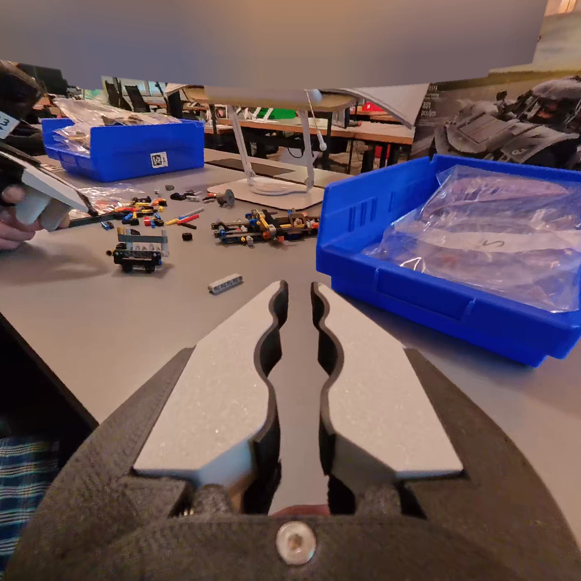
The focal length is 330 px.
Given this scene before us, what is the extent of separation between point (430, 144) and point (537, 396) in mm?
536

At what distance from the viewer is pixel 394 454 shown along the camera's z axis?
63 millimetres

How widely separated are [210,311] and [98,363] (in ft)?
0.321

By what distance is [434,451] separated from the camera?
0.064m

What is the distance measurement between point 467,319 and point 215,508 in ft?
0.776

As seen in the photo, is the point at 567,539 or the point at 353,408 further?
the point at 353,408

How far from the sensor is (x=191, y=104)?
12.093 ft

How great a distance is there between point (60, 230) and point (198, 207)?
0.204 meters

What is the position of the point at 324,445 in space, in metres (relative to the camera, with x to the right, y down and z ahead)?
(0.008, 0.036, 0.073)

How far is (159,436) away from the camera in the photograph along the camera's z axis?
68mm

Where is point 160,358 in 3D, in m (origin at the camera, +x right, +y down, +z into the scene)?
(-0.097, 0.052, 0.246)

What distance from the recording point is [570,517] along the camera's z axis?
148mm

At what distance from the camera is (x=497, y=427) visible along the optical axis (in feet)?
0.224

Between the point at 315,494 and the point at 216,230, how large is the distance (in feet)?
1.199

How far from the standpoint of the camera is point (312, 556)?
0.046m

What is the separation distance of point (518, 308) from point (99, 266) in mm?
404

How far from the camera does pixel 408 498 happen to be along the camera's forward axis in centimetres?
5.7

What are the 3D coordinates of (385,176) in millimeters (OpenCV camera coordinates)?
(106, -124, 370)

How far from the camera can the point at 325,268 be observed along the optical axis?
310mm

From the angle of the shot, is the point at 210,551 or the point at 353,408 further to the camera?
the point at 353,408
